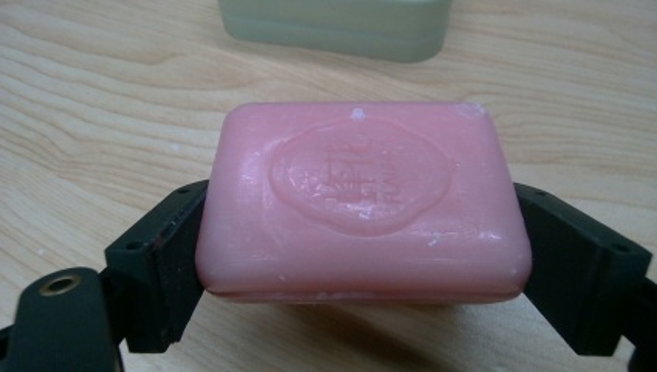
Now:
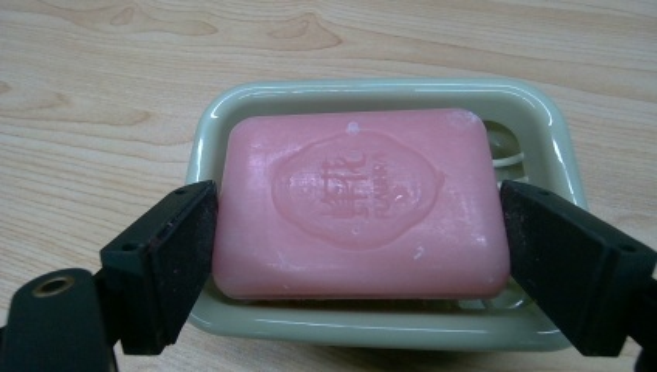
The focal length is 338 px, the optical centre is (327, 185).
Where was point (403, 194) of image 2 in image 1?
moved
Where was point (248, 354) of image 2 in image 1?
[246, 52]
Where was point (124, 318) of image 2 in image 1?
on the gripper
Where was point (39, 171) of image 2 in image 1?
out of view
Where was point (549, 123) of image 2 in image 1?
out of view
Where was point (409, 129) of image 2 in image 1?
moved
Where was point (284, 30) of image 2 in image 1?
out of view
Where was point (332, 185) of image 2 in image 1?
moved
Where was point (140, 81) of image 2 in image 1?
out of view
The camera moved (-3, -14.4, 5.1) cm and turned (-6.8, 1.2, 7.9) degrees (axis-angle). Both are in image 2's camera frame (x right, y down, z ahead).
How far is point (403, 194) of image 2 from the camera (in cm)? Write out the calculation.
In image 1: it moved, so can't triangulate
Depth by eye ≈ 8.9 cm
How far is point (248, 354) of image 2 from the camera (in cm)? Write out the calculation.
In image 1: (246, 52)
Lens distortion: small
Without the rotation = (246, 52) rotated by (6.8, -1.2, -7.9) degrees = (212, 16)
Disparity in y = 16 - 354 = -338 px
Pixels from centre = 16 - 185 = -169 px
Depth = (focal length × move down - pixels from centre × move ahead) / disparity = (338 × (-14.4) - (-169) × 5.1) / (-338) = (-4867.2 - (-861.9)) / (-338) = -4005.3 / (-338) = 11.9 cm
